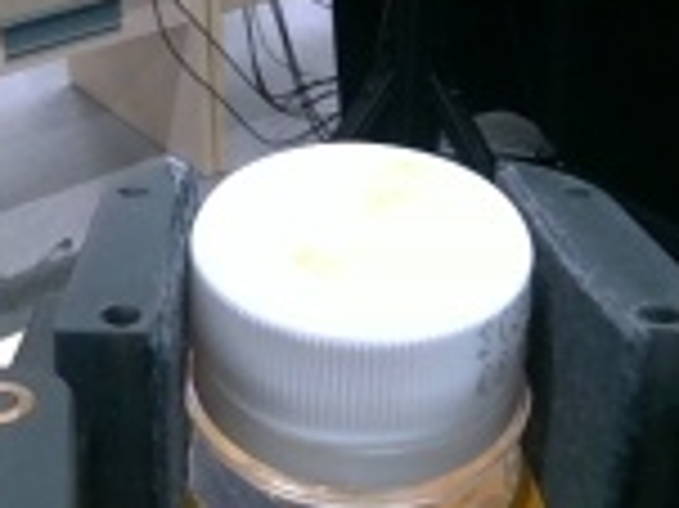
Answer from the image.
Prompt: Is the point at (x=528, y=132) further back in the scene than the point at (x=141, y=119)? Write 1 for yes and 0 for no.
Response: 0

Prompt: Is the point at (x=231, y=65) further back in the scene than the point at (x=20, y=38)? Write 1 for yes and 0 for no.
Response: 1

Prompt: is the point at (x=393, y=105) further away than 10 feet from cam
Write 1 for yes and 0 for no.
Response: 0

